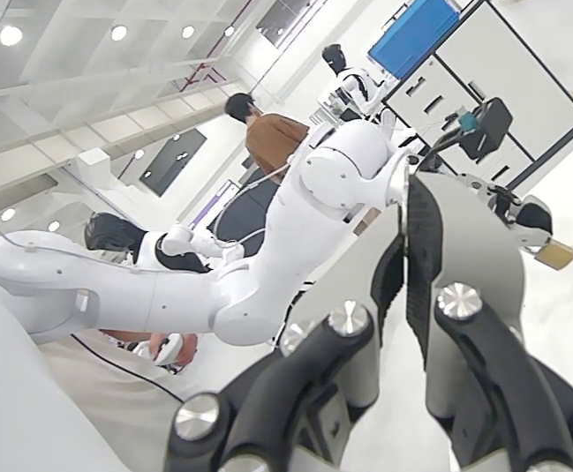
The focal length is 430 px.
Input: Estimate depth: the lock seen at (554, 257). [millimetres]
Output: 409 millimetres, roughly.
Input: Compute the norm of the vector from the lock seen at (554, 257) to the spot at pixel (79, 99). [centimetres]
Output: I'd say 604.5 centimetres.
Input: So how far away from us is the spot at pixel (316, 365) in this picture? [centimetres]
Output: Estimated at 8.0 centimetres.
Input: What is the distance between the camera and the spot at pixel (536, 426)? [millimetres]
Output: It's about 60 millimetres away.
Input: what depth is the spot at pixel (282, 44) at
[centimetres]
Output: I'd say 639.5 centimetres.
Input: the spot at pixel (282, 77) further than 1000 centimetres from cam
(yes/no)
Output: No
